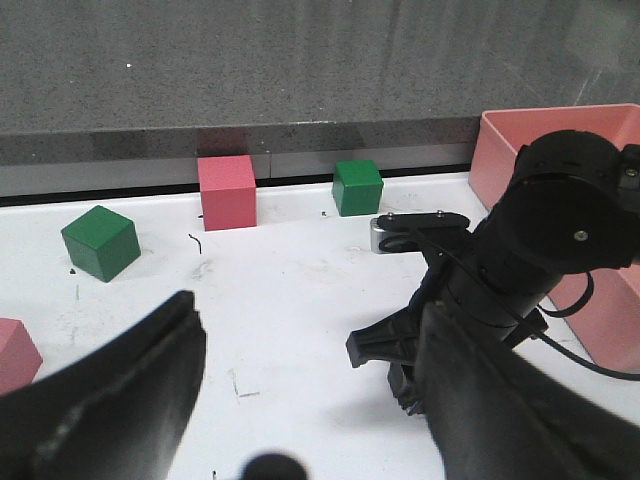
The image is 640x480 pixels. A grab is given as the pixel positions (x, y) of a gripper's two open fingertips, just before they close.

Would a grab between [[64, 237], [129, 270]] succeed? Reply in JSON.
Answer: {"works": true}

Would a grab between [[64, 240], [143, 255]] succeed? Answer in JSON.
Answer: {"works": true}

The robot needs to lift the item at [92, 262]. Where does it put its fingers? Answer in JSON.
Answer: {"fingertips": [[60, 247], [146, 250]]}

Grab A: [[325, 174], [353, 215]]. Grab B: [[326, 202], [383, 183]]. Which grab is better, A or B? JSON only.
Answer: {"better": "B", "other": "blocked"}

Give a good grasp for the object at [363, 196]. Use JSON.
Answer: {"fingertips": [[325, 187], [386, 198]]}

